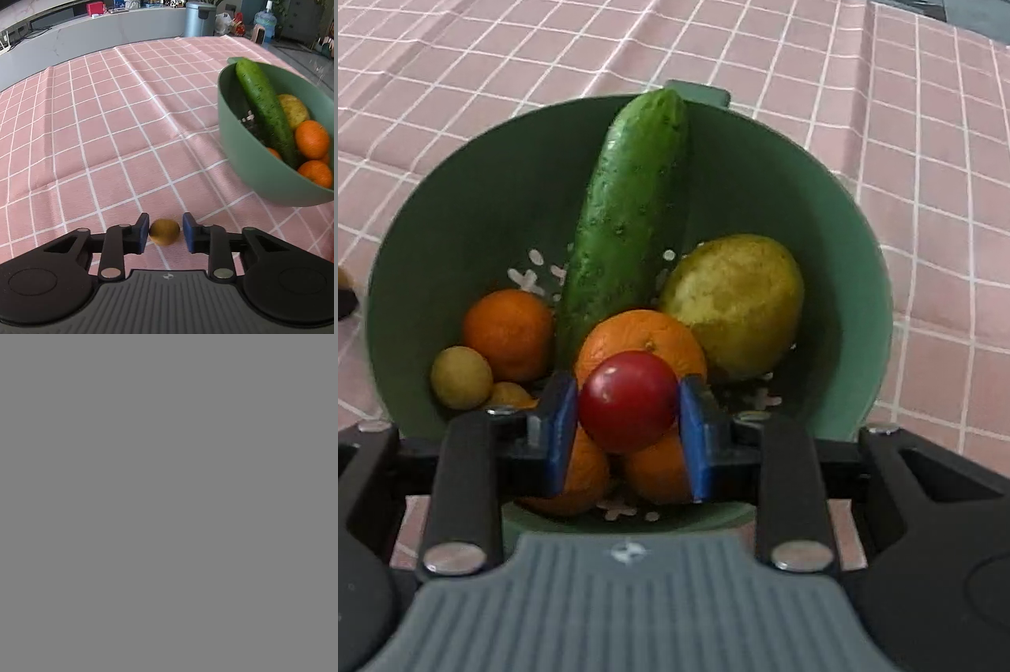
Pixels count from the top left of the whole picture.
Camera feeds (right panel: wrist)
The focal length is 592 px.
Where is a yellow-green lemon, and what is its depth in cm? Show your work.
Pixel: (738, 304)
Edge pixels: (699, 245), (782, 359)
Size in pixels = sqrt((782 - 699)^2 + (359 - 245)^2) = 141 px
True size: about 5.7 cm
Depth = focal length * true size / size in pixels = 592 * 5.7 / 141 = 23.9 cm
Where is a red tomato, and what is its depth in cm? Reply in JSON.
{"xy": [628, 400], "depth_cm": 14.3}
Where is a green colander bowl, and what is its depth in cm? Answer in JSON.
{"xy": [861, 284], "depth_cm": 21.5}
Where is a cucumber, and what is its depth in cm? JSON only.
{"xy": [631, 205], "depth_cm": 23.3}
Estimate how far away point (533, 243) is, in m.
0.292
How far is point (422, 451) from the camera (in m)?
0.096
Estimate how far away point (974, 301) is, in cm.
28.3
